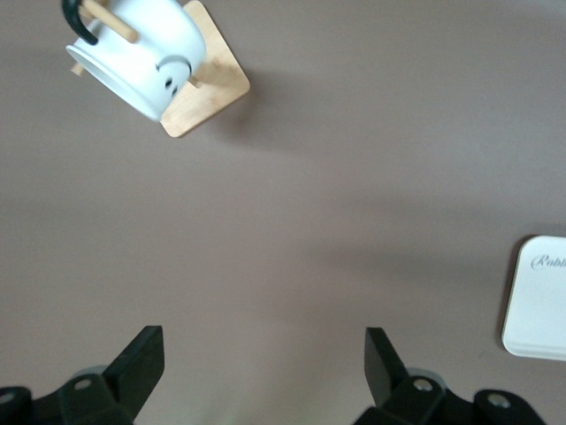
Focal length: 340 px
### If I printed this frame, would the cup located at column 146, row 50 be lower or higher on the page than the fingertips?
higher

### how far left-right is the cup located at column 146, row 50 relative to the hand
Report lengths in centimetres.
10.4 centimetres left

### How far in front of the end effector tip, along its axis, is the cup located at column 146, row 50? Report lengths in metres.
0.130 metres

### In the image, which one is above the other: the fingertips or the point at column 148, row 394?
the fingertips

